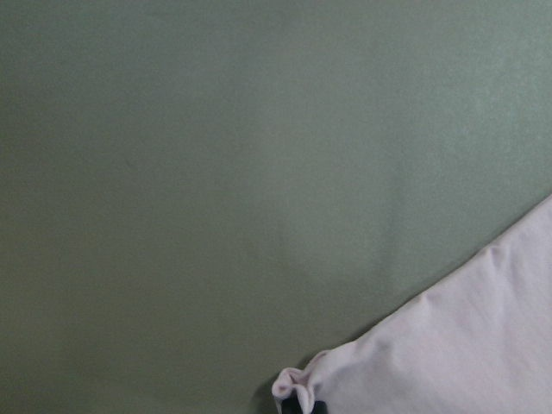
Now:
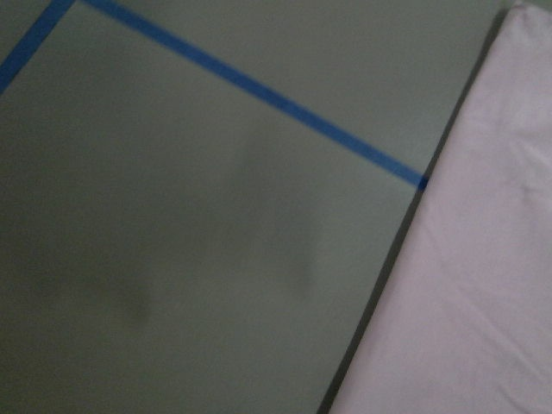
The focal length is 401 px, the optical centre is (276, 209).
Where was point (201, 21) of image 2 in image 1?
out of view
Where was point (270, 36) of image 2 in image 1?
out of view
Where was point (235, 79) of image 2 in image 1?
out of view
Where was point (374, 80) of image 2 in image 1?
out of view
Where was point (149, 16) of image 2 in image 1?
out of view
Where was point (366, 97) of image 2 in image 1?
out of view
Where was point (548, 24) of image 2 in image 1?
out of view
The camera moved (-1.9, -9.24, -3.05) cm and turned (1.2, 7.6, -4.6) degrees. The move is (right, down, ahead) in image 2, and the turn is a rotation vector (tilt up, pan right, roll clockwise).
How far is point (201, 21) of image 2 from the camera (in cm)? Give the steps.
Match in image 1: out of view, so can't triangulate
Depth ≈ 22.3 cm
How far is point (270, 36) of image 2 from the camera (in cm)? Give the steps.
Match in image 1: out of view, so can't triangulate
Depth ≈ 23.0 cm
